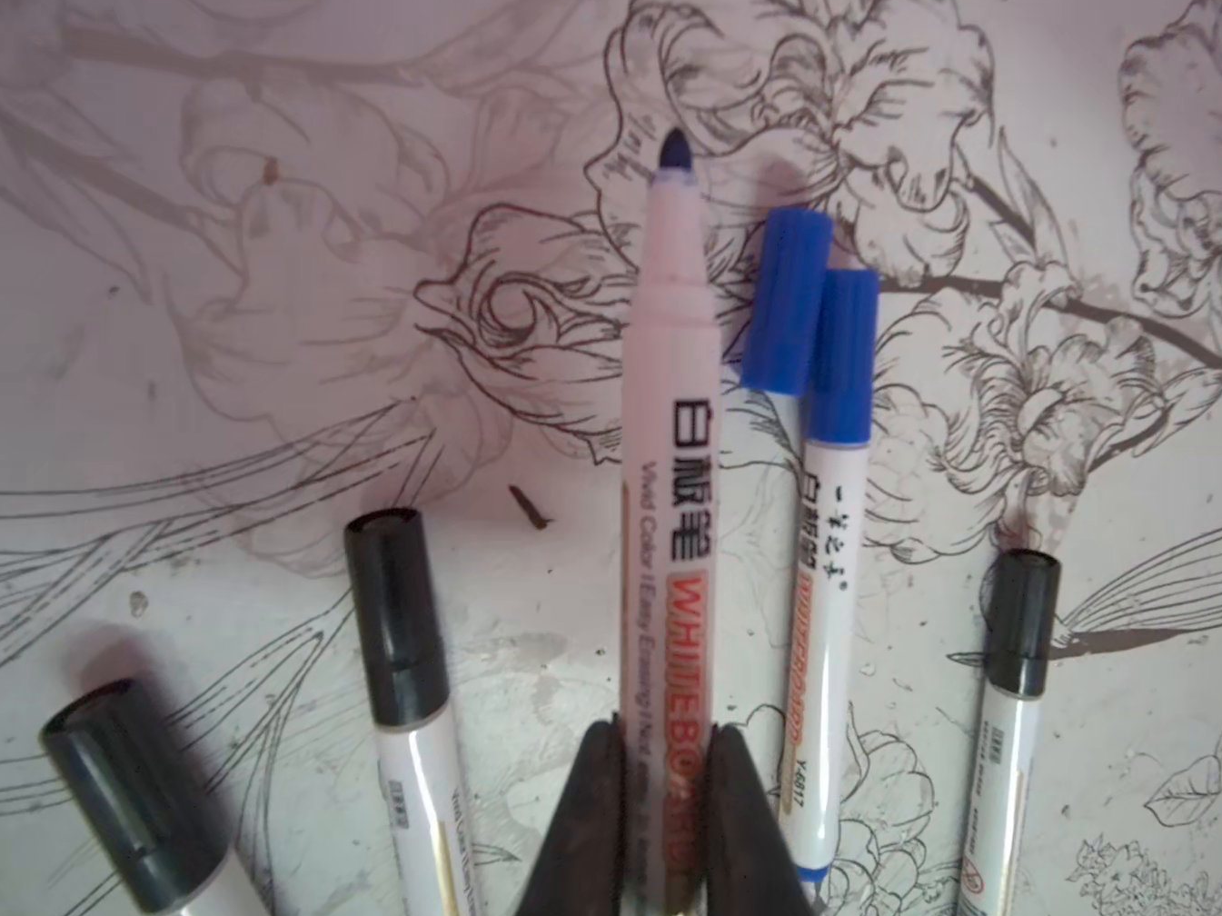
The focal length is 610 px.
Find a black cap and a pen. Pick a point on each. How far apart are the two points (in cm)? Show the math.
Black cap: at (110, 748), depth: about 9.7 cm
Pen: at (425, 793), depth: about 11.3 cm
Offset across the image: about 4.7 cm
Depth offset = 11.3 - 9.7 = 1.6 cm
Total distance = sqrt(offset across the image^2 + depth offset^2) = sqrt(4.7^2 + 1.6^2) = 5.0 cm
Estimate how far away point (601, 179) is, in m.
0.12
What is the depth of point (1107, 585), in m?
0.18
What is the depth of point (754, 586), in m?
0.14
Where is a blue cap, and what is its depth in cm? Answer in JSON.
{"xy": [800, 233], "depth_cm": 11.9}
